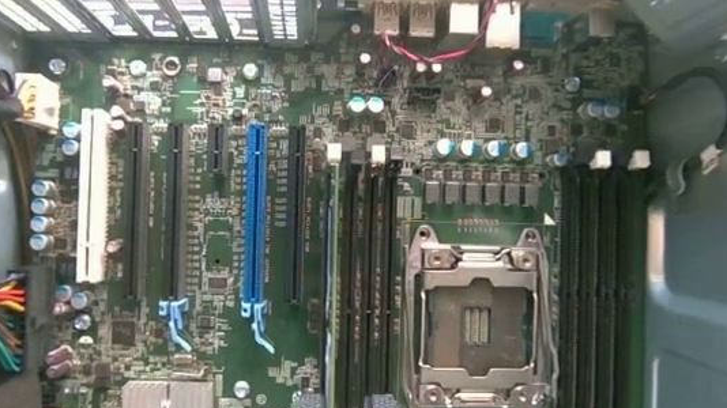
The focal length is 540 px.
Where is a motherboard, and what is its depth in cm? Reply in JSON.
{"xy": [275, 227], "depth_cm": 28.3}
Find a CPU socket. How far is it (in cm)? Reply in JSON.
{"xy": [478, 348], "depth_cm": 28.2}
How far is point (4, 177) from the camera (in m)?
0.269
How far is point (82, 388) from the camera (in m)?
0.278
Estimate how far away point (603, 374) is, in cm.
28.3
